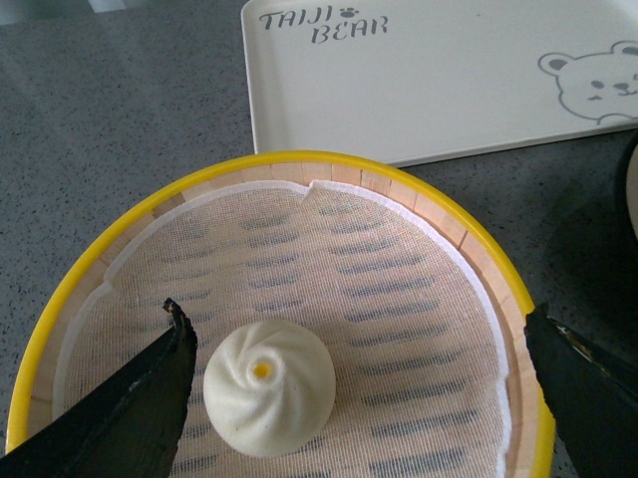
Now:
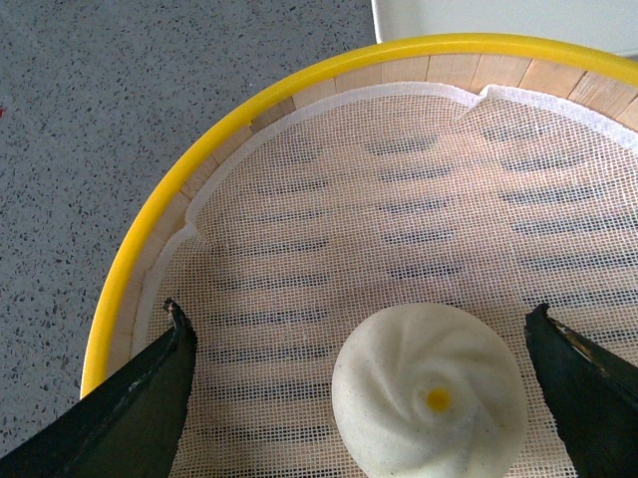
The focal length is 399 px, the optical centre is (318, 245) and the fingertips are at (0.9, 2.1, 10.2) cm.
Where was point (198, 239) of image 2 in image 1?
[114, 294]
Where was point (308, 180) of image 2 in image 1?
[198, 249]
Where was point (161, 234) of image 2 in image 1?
[84, 289]
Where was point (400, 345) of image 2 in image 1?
[243, 343]
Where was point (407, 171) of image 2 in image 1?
[267, 239]
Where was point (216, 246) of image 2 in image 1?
[129, 300]
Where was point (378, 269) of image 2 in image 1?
[246, 306]
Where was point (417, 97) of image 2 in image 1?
[270, 190]
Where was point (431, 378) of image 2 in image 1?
[258, 358]
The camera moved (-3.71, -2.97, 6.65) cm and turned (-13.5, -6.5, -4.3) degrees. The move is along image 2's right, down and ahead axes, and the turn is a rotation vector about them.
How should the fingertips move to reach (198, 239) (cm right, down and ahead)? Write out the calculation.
Match in image 1: (114, 294)
Lens distortion: small
With the camera's turn undone = (114, 294) rotated by (13.5, 6.5, 4.3) degrees = (168, 186)
Parallax in y = 186 − 239 = -53 px
Pixels from centre = 186 − 245 = -59 px
Depth = (focal length × move down − pixels from centre × move ahead) ÷ parallax = (399 × (-2.97) − (-59) × 6.65) ÷ (-53) = (-1185.03 − (-392.35)) ÷ (-53) = -792.68 ÷ (-53) = 15.0 cm
Right of the camera = (x − centre x) × depth ÷ focal length = (198 − 318) × 15.0 ÷ 399 = -4.5 cm
Down from the camera = (y − centre y) × depth ÷ focal length = (239 − 245) × 15.0 ÷ 399 = -0.2 cm
From the fingertips = (right, down, depth) − fingertips = (-4.5, -0.2, 15.0) − (0.9, 2.1, 10.2) = (-5.4, -2.3, 4.8) cm
Between the fingers? no
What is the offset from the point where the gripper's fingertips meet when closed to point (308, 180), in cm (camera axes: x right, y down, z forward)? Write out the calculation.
Match in image 1: (198, 249)
Lens distortion: small
With the camera's turn undone = (198, 249) rotated by (13.5, 6.5, 4.3) degrees = (247, 147)
Parallax in x = 247 − 308 = -61 px
Pixels from centre = 247 − 318 = -71 px
Depth = (focal length × move right − pixels from centre × move ahead) ÷ parallax = (399 × (-3.71) − (-71) × 6.65) ÷ (-61) = (-1480.29 − (-472.15)) ÷ (-61) = -1008.14 ÷ (-61) = 16.5 cm
Right of the camera = (x − centre x) × depth ÷ focal length = (308 − 318) × 16.5 ÷ 399 = -0.4 cm
Down from the camera = (y − centre y) × depth ÷ focal length = (180 − 245) × 16.5 ÷ 399 = -2.7 cm
From the fingertips = (right, down, depth) − fingertips = (-0.4, -2.7, 16.5) − (0.9, 2.1, 10.2) = (-1.3, -4.8, 6.3) cm
Between the fingers? no
